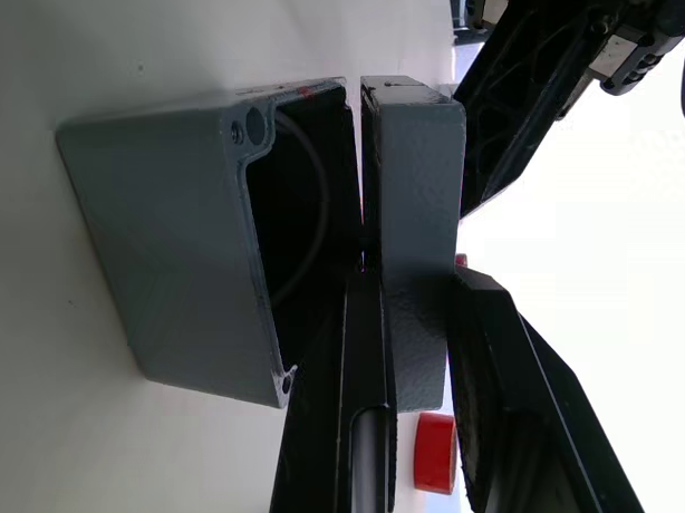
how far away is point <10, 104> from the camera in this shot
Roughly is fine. Looks like 8 cm.
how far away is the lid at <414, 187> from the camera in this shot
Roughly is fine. Looks like 8 cm.
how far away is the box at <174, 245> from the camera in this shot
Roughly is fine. Looks like 9 cm.
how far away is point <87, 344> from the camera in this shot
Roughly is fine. Looks like 9 cm.
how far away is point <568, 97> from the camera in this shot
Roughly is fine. Looks like 12 cm.
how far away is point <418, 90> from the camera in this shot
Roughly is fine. Looks like 9 cm.
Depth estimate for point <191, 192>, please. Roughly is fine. Roughly 8 cm.
